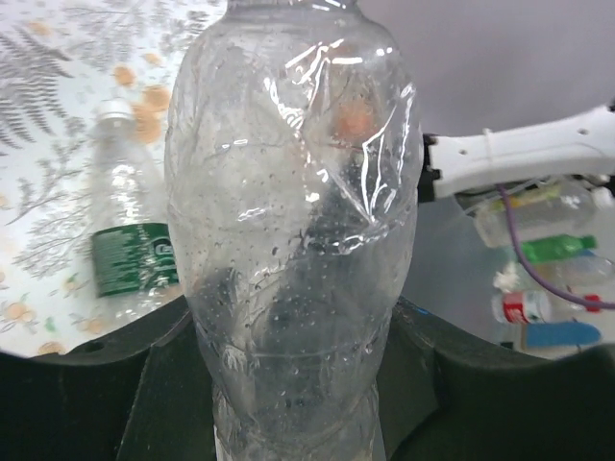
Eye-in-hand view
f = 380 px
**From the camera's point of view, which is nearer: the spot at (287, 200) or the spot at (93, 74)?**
The spot at (287, 200)

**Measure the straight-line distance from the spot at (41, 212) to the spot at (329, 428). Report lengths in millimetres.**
About 327 millimeters

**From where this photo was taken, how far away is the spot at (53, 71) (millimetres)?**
About 357 millimeters

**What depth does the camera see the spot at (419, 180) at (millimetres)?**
About 453 millimeters

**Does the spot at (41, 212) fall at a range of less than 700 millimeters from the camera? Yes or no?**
Yes

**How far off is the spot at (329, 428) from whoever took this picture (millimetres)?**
About 101 millimeters

